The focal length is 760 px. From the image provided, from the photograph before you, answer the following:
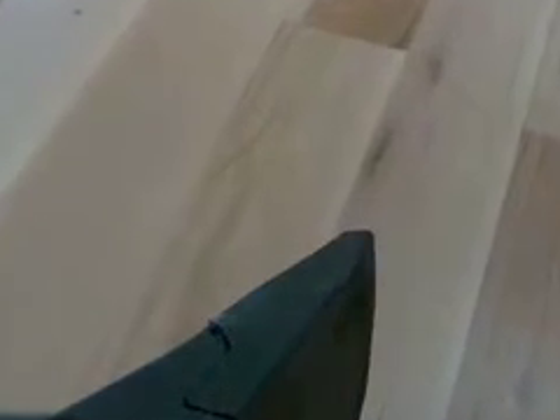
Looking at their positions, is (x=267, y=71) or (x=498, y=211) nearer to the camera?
(x=498, y=211)

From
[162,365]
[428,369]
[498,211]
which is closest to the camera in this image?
[162,365]

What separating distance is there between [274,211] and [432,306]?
53 millimetres

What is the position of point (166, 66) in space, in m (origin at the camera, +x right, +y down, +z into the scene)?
(-0.035, -0.046, 0.254)

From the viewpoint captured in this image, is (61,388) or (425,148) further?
(425,148)

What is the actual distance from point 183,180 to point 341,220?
0.156 feet

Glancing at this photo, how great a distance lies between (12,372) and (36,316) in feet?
0.047

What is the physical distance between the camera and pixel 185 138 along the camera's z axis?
0.239 m

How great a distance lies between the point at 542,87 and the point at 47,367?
6.40 inches

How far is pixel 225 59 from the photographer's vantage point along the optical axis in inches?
9.97

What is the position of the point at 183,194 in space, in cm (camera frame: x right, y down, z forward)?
(-2.6, -0.5, 22.9)

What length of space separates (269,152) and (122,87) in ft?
0.173

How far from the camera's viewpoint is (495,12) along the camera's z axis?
0.835ft

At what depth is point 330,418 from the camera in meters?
0.084

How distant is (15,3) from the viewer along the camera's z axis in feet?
0.895

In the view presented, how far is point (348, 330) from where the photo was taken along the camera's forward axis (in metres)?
0.089

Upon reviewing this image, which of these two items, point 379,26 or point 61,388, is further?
point 379,26

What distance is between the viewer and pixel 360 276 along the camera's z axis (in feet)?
0.303

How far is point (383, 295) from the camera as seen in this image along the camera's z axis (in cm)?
20.6

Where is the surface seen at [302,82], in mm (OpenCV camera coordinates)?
(7, -41, 245)

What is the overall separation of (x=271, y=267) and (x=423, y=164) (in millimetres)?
54

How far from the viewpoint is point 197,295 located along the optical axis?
21.3cm

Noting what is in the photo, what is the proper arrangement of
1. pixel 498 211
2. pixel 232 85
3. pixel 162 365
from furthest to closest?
pixel 232 85
pixel 498 211
pixel 162 365
